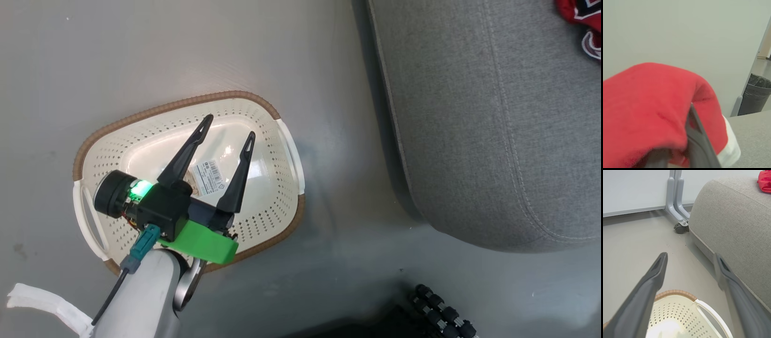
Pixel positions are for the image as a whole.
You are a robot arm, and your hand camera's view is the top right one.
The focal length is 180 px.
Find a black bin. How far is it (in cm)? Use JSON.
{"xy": [756, 93], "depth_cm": 104.3}
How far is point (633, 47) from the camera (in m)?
0.609
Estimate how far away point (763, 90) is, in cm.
102.7
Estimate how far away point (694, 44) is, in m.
0.732
